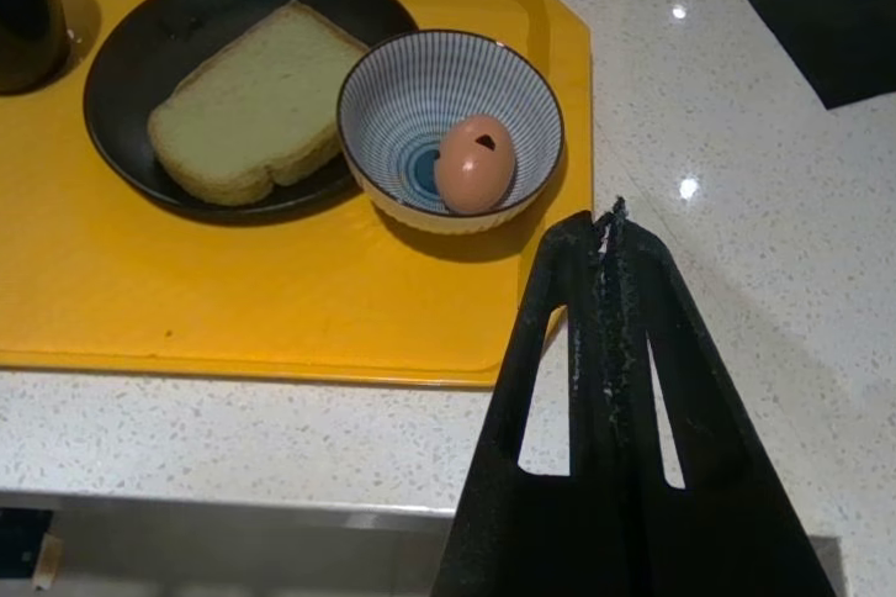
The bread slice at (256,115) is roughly 13 cm across.
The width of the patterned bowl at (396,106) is 11 cm.
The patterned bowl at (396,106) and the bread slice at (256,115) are 8 cm apart.
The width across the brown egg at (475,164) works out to 4 cm.
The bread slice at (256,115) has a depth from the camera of 45 cm.
